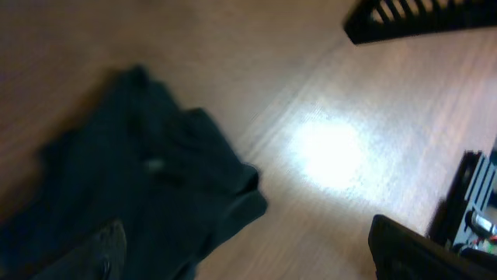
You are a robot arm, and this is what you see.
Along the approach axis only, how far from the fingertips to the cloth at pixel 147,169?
12.4 cm.
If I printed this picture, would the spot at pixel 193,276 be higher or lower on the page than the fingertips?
Lower.
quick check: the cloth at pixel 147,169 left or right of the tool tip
Left.
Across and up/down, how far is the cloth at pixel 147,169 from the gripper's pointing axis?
9.2 cm left / 5.4 cm down.
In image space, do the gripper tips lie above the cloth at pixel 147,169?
No.
